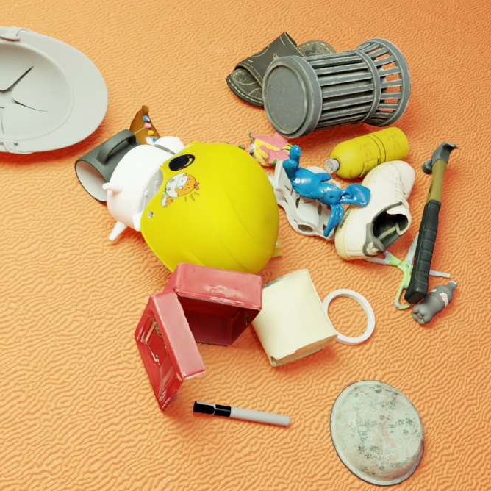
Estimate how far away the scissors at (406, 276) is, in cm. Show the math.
Edges: (368, 257), (401, 310)
Actual size across the view ≈ 11.0 cm
Apparent size = √((401 − 368)² + (310 − 257)²) = 62 px
Focal length ≈ 670 px
Distance from the camera = focal length × actual size ÷ apparent size = 670 × 11.0 ÷ 62 = 118.9 cm
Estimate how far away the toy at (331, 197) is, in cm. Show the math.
Edges: (289, 148), (343, 213)
Actual size across the view ≈ 13.8 cm
Apparent size = √((343 − 289)² + (213 − 148)²) = 85 px
Distance from the camera = focal length × actual size ÷ apparent size = 670 × 13.8 ÷ 85 = 108.8 cm
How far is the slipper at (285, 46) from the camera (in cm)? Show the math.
Edges: (242, 100), (321, 40)
Actual size across the view ≈ 18.9 cm
Apparent size = √((321 − 242)² + (100 − 40)²) = 99 px
Distance from the camera = focal length × actual size ÷ apparent size = 670 × 18.9 ÷ 99 = 127.9 cm
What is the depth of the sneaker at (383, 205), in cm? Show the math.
Edges: (403, 160), (349, 260)
Actual size across the view ≈ 19.5 cm
Apparent size = √((403 − 349)² + (260 − 160)²) = 114 px
Distance from the camera = focal length × actual size ÷ apparent size = 670 × 19.5 ÷ 114 = 114.6 cm
